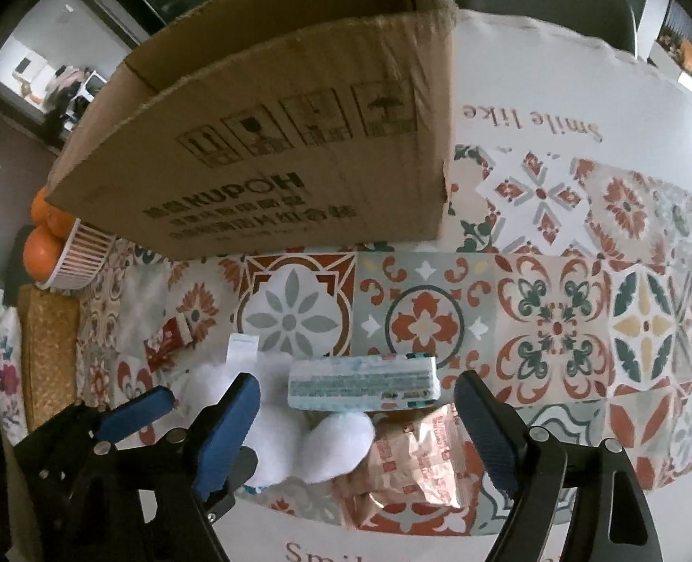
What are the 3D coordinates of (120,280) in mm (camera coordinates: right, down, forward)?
(-271, -5, 271)

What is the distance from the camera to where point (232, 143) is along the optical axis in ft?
0.296

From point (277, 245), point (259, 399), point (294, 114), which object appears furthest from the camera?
point (277, 245)

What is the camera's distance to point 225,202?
135 mm

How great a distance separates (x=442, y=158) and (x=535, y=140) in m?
0.166

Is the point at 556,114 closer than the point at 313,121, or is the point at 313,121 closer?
the point at 313,121

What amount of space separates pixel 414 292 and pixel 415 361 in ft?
0.218

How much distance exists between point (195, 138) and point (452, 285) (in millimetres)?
162

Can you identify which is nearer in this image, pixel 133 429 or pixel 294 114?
pixel 294 114

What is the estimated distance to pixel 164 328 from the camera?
20.9cm

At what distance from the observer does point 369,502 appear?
0.125 meters

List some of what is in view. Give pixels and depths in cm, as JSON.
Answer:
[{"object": "tissue pack", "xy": [363, 382], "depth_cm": 12.6}, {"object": "copper snack pack", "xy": [412, 471], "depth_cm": 12.9}]

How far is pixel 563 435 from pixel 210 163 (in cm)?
24.9

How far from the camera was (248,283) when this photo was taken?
215 mm

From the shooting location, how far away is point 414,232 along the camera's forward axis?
16.8cm

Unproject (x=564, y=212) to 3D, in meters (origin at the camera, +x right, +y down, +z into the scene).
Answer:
(0.161, -0.053, 0.166)

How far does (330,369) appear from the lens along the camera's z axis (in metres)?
0.132

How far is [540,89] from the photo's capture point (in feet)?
0.640
